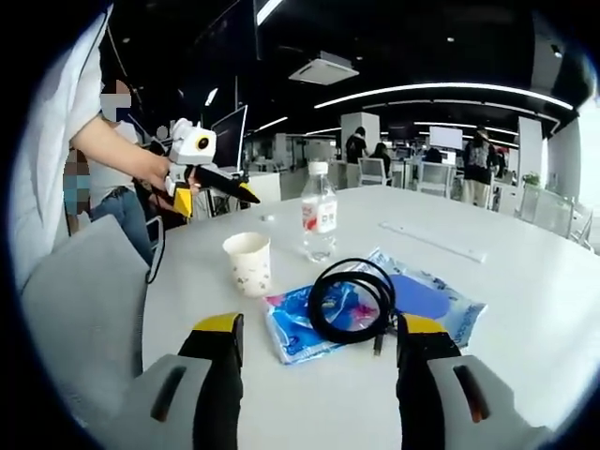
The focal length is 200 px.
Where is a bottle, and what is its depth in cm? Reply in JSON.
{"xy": [320, 202], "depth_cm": 31.1}
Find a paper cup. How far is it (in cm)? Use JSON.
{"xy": [257, 264], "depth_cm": 24.0}
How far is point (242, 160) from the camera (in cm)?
60.7
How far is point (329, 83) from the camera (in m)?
3.10
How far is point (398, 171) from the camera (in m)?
3.43
